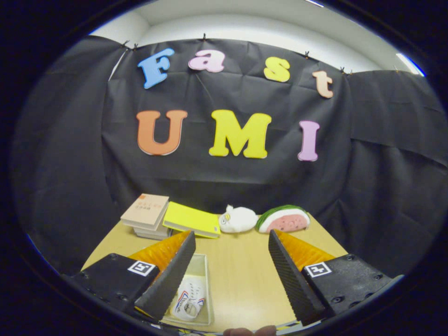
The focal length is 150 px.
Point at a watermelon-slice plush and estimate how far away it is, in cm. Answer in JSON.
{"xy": [284, 219], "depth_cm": 68.2}
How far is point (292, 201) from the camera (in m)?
0.99
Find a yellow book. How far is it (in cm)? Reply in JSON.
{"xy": [191, 219], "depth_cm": 62.1}
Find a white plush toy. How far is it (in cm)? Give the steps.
Pixel: (238, 219)
Endpoints: (218, 218), (257, 222)
Size in the image = √((257 − 218)² + (222 − 218)²) = 39 px
Real size ≈ 19.2 cm
Depth = focal length × real size ÷ size in the image = 150 × 19.2 ÷ 39 = 73.8 cm
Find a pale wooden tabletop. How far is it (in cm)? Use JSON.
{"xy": [239, 280], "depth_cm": 38.8}
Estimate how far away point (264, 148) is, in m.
0.88
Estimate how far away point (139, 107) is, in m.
0.72
